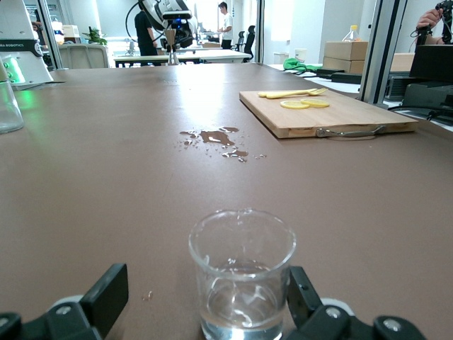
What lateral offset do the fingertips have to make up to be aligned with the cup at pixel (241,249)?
right: 2.1 cm
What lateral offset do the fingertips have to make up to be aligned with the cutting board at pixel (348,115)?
right: 22.6 cm
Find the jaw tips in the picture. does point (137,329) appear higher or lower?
lower
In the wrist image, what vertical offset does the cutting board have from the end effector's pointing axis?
up: 12.1 cm
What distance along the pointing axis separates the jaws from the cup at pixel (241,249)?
3.0 cm
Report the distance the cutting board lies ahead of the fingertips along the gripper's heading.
33.1 cm
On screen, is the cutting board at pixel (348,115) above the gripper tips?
yes
